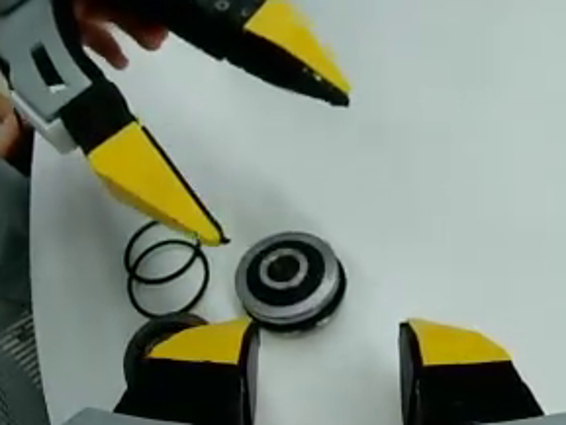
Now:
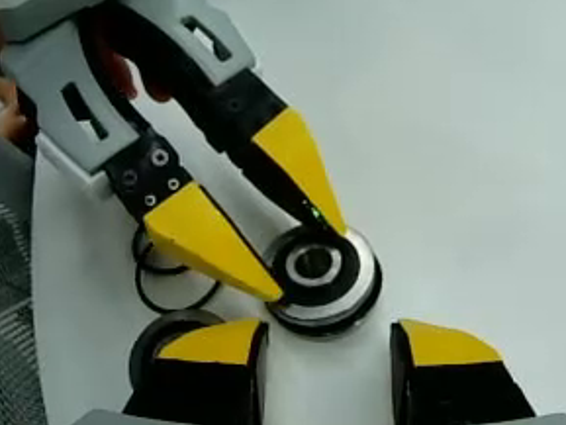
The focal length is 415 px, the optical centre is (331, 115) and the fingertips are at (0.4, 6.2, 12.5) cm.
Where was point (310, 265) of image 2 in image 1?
[280, 270]
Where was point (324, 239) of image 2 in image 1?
[294, 247]
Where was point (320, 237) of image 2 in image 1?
[291, 245]
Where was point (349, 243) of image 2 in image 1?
[316, 251]
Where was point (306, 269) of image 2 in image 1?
[276, 273]
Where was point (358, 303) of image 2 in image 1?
[323, 303]
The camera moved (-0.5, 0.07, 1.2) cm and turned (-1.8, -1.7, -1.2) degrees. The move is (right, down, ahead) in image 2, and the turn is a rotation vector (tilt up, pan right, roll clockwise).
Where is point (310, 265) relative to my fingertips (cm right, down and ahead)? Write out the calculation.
In image 1: (280, 270)
Lens distortion: too large to triangulate
Depth ≈ 13.4 cm
Right of the camera ≈ -0.7 cm
Down from the camera ≈ 5.1 cm
From the fingertips = (right, down, depth) − fingertips = (-0.7, 5.1, 13.4) − (0.4, 6.2, 12.5) = (-1.1, -1.1, 0.9) cm
Between the fingers? maybe
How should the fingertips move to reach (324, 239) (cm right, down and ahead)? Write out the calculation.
In image 1: (294, 247)
Lens distortion: too large to triangulate
Depth ≈ 14.0 cm
Right of the camera = (x − centre x) × depth / focal length = (324 − 331) × 14.0 / 415 = -0.2 cm
Down from the camera = (y − centre y) × depth / focal length = (239 − 115) × 14.0 / 415 = 4.2 cm
From the fingertips = (right, down, depth) − fingertips = (-0.2, 4.2, 14.0) − (0.4, 6.2, 12.5) = (-0.6, -2.0, 1.5) cm
Between the fingers? no
